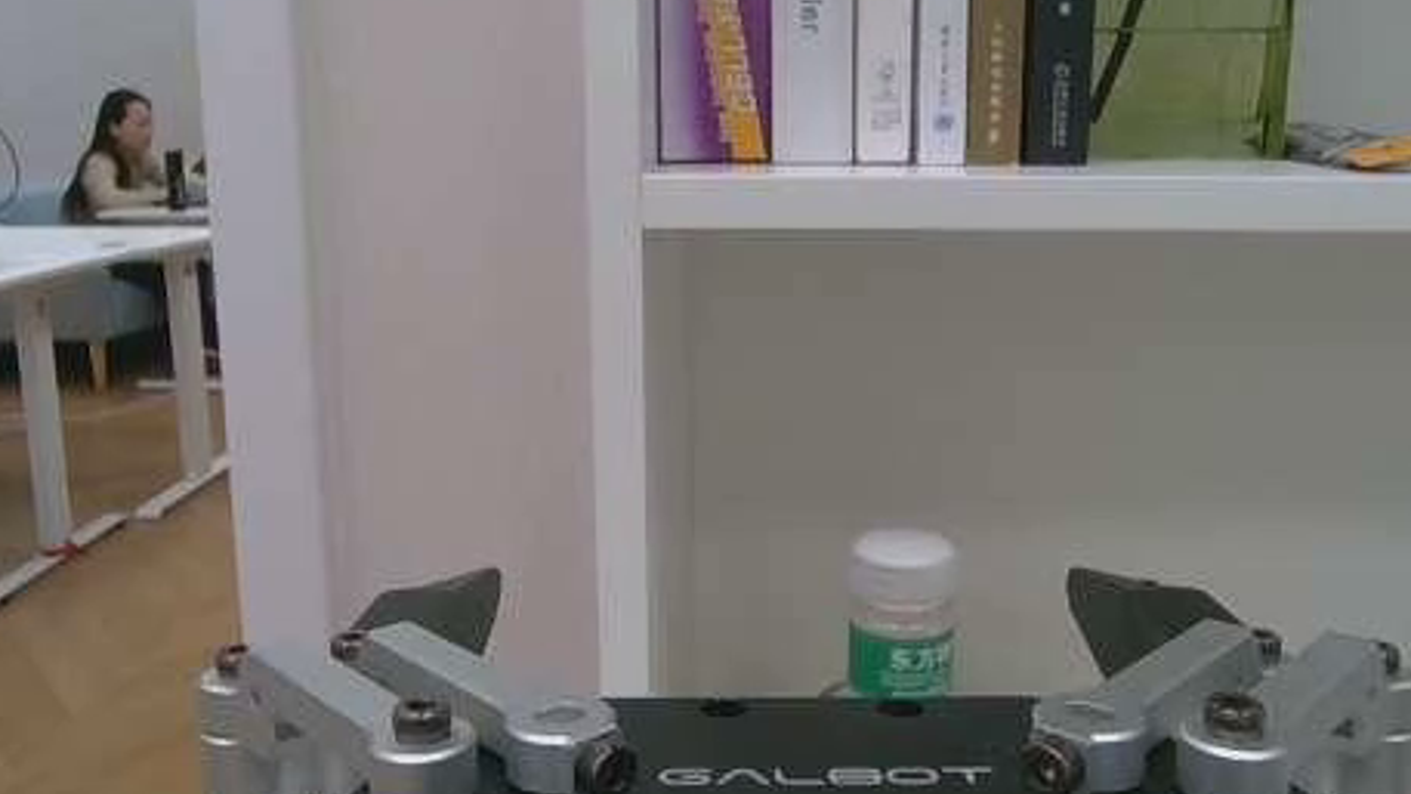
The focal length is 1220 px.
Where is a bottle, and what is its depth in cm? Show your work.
Pixel: (900, 566)
Opposite edges: (850, 613), (952, 613)
Span in the image = 952 - 850 = 102 px
Physical span ≈ 3.8 cm
Distance from the camera = focal length * physical span / span in the image = 1220 * 3.8 / 102 = 45.5 cm
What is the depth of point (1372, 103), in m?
0.62
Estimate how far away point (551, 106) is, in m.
0.65
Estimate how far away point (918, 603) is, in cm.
44.8
